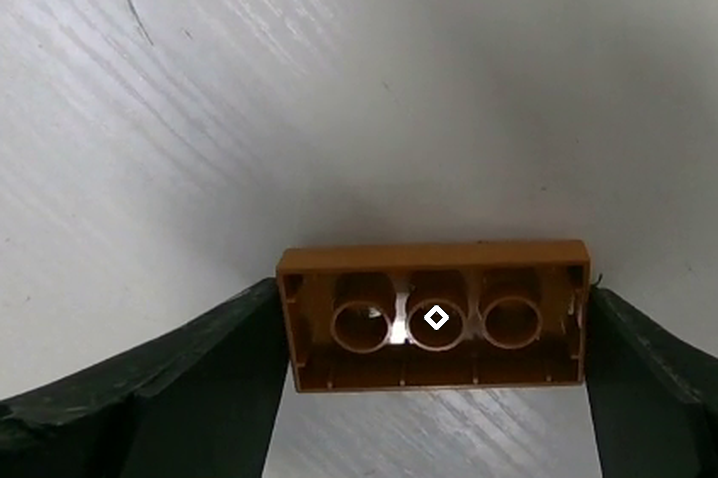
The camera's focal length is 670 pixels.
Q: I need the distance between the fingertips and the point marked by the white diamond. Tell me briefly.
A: roughly 0.4 centimeters
